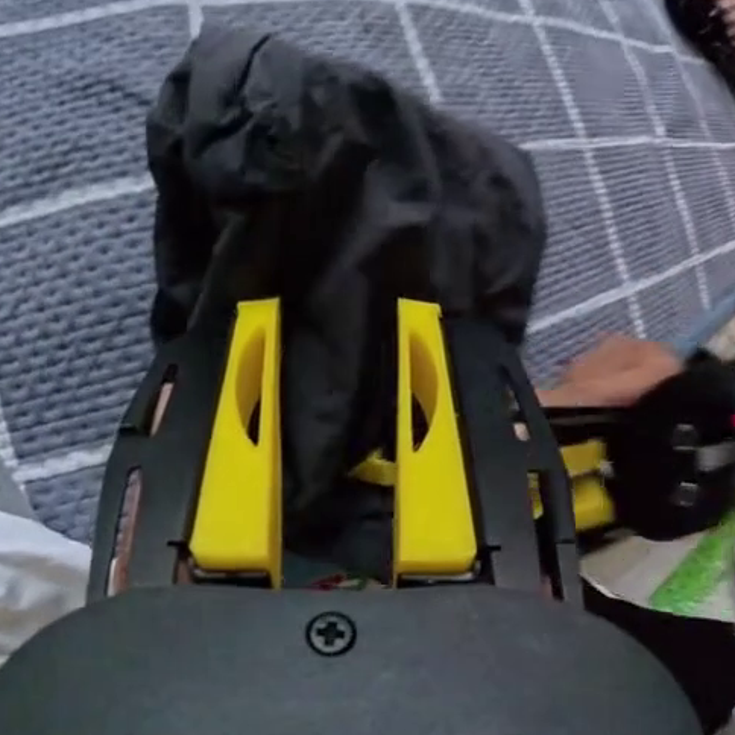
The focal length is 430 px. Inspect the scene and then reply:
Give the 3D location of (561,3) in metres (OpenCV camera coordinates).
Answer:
(0.258, -0.442, 0.379)

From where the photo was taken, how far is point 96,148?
0.22m

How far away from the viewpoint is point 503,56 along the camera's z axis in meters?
0.34

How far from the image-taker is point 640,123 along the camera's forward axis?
1.389ft

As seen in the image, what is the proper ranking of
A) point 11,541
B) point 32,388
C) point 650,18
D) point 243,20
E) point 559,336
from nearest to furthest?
point 11,541, point 32,388, point 243,20, point 559,336, point 650,18

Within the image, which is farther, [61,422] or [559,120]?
[559,120]

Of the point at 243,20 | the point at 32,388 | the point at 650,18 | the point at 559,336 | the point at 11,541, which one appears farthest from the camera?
the point at 650,18

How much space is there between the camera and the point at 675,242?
0.44m

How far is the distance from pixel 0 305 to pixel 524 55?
51.5 cm

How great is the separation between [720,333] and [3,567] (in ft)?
2.64

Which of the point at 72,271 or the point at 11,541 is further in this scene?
the point at 72,271

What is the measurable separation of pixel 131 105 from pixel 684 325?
0.61 meters

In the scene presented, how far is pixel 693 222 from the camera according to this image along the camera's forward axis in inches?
18.30

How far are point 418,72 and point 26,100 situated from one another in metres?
0.31

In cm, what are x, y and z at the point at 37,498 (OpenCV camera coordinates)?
(-19.9, 8.9, 20.9)

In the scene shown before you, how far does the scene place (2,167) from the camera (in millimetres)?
191

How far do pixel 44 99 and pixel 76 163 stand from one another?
0.198 ft

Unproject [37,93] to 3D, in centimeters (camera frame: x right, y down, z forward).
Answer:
(-22.6, -18.0, 19.5)

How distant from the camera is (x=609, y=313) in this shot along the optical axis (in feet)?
1.28

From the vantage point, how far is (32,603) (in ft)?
0.59

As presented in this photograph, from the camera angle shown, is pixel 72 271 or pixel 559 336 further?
pixel 559 336

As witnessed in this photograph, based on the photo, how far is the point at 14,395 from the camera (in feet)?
0.67

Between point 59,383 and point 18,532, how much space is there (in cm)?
9.3
